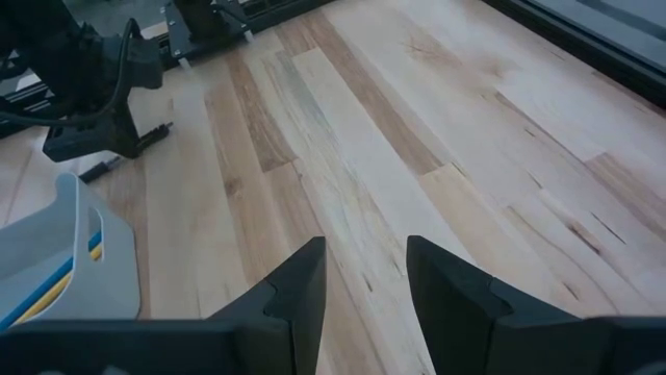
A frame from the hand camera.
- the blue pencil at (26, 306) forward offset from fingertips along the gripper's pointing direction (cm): 15.0
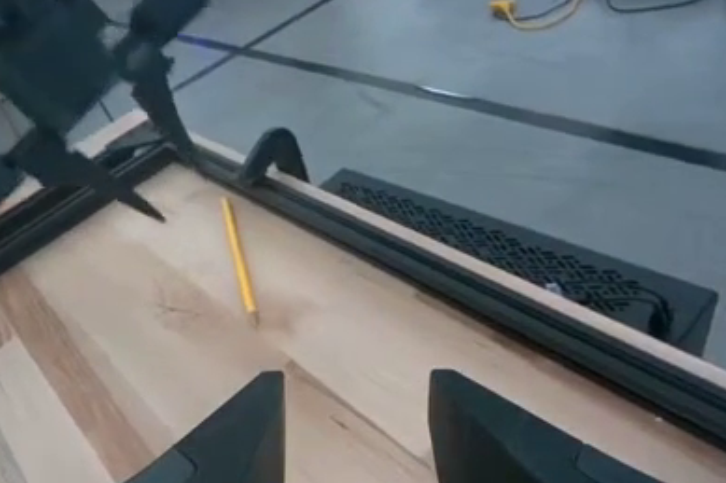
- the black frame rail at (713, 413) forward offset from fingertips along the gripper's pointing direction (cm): 15.3
